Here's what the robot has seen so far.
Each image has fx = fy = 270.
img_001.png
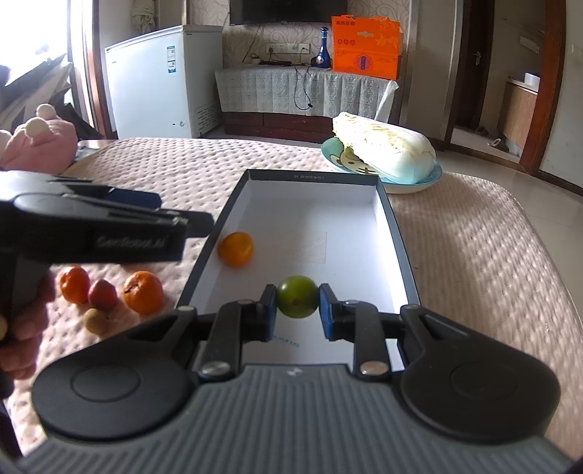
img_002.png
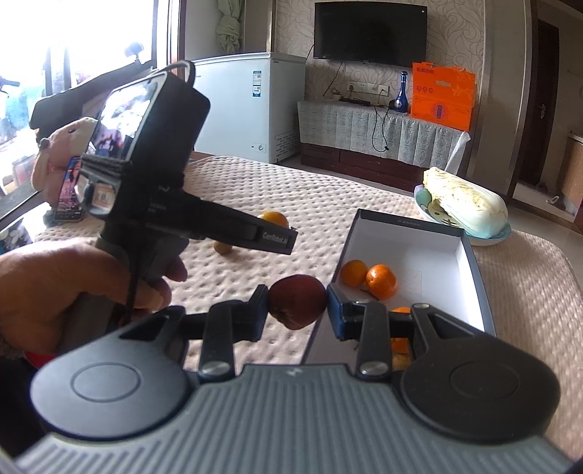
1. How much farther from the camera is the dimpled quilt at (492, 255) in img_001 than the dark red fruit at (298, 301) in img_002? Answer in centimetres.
15.2 cm
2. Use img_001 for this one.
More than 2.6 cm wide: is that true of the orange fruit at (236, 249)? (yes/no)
yes
